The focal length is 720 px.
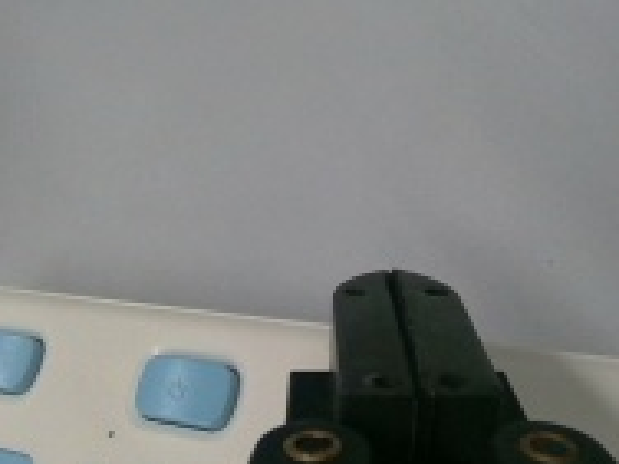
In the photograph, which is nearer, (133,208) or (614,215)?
(614,215)

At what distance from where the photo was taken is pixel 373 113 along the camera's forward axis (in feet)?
0.575

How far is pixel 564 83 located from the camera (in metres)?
0.163

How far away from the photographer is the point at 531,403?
103 millimetres

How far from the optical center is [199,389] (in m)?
0.120

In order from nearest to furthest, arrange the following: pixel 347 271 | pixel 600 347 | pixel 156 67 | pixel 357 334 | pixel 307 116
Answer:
pixel 357 334 < pixel 600 347 < pixel 347 271 < pixel 307 116 < pixel 156 67

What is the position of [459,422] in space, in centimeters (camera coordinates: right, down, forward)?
(1.6, 2.0, 7.3)

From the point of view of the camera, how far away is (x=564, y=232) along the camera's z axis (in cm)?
14.7

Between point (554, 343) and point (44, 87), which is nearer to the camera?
point (554, 343)

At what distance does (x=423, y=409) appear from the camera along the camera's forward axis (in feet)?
0.239

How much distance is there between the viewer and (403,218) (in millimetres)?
159

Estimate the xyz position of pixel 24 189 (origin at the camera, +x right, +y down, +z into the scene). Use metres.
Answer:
(-0.079, -0.012, 0.201)

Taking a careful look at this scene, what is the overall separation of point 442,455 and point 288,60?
0.453 feet

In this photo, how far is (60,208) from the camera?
0.193 m

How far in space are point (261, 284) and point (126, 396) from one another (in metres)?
0.046

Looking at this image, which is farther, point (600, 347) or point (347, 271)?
point (347, 271)

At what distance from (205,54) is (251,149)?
0.038m

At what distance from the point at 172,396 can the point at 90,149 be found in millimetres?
101

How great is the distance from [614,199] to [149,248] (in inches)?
4.20

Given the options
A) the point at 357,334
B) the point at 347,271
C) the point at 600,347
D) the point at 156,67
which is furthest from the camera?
the point at 156,67

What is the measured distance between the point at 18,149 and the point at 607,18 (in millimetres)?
160

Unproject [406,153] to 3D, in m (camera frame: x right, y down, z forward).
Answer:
(0.023, -0.018, 0.167)

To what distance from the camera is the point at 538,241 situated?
14.7 centimetres
